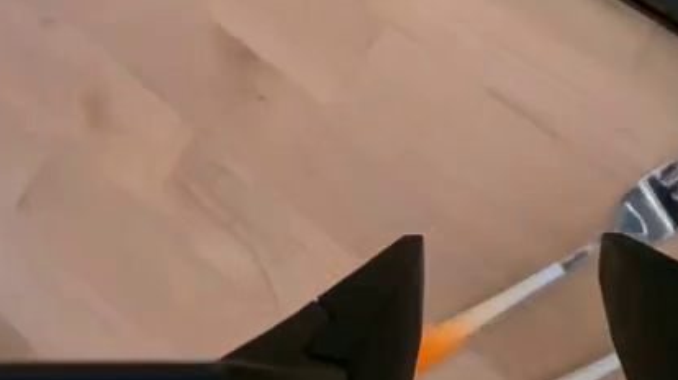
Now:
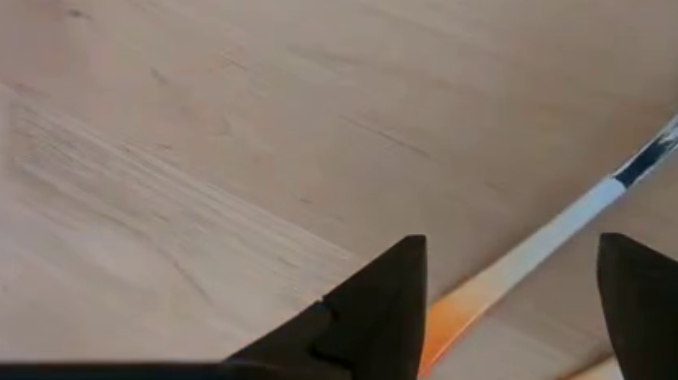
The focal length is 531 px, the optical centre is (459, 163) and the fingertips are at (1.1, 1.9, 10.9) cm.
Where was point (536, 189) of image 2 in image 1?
[511, 262]
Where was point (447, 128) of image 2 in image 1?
[465, 217]
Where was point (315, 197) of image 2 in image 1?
[371, 239]
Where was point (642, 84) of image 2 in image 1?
[583, 215]
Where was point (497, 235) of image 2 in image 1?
[480, 289]
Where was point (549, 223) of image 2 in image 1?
[515, 285]
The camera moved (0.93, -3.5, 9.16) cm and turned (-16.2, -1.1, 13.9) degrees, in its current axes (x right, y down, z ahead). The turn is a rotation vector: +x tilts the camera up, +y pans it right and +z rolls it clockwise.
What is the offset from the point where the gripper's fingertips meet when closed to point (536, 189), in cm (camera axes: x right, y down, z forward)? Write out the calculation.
Same point in image 1: (511, 262)
Lens distortion: small
With the camera's turn undone = (511, 262) rotated by (16.2, 1.1, -13.9) degrees = (525, 96)
Shift in y = 96 - 189 = -93 px
Pixels from centre = 96 - 163 = -67 px
Depth = (focal length * move down - pixels from centre * move ahead) / shift = (531 * (-3.5) - (-67) * 9.16) / (-93) = (-1858.5 - (-613.72)) / (-93) = -1244.78 / (-93) = 13.4 cm
Right of the camera = (x - centre x) * depth / focal length = (536 - 459) * 13.4 / 531 = 1.9 cm
Down from the camera = (y - centre y) * depth / focal length = (189 - 163) * 13.4 / 531 = 0.7 cm
From the fingertips = (right, down, depth) - fingertips = (1.9, 0.7, 13.4) - (1.1, 1.9, 10.9) = (0.8, -1.2, 2.5) cm
Between the fingers? no
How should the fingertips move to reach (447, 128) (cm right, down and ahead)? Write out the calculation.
Same point in image 1: (465, 217)
Lens distortion: small
With the camera's turn undone = (465, 217) rotated by (16.2, 1.1, -13.9) degrees = (470, 63)
Shift in y = 63 - 128 = -65 px
Pixels from centre = 63 - 163 = -100 px
Depth = (focal length * move down - pixels from centre * move ahead) / shift = (531 * (-3.5) - (-100) * 9.16) / (-65) = (-1858.5 - (-916)) / (-65) = -942.5 / (-65) = 14.5 cm
Right of the camera = (x - centre x) * depth / focal length = (447 - 459) * 14.5 / 531 = -0.3 cm
Down from the camera = (y - centre y) * depth / focal length = (128 - 163) * 14.5 / 531 = -1.0 cm
From the fingertips = (right, down, depth) - fingertips = (-0.3, -1.0, 14.5) - (1.1, 1.9, 10.9) = (-1.4, -2.9, 3.6) cm
Between the fingers? no
